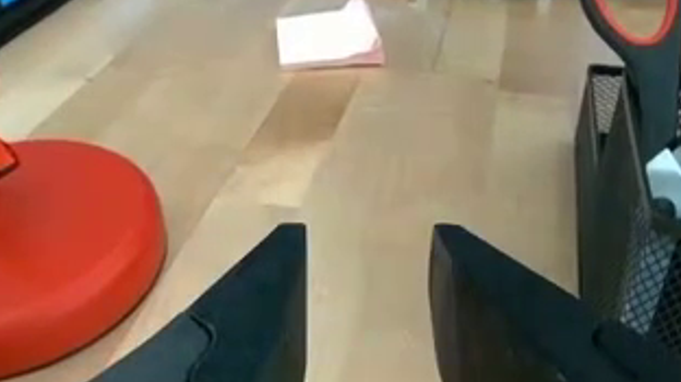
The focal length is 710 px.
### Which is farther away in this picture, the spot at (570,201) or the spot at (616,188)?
the spot at (570,201)

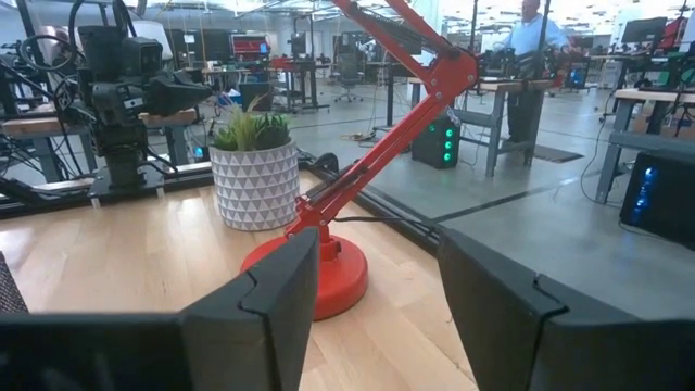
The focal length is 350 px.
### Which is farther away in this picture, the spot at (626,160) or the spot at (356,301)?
the spot at (626,160)

